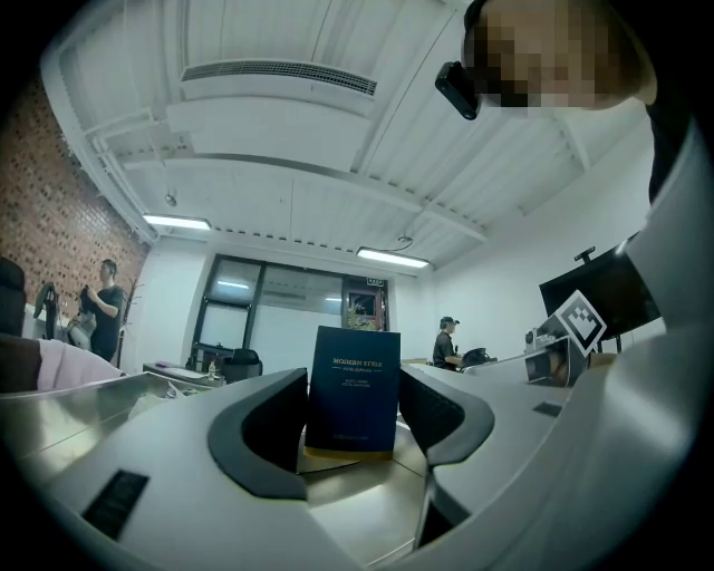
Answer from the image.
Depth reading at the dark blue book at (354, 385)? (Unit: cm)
10 centimeters
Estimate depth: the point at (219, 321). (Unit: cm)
246 centimeters
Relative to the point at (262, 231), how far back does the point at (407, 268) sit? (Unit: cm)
126 centimeters
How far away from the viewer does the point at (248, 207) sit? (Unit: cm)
220 centimeters
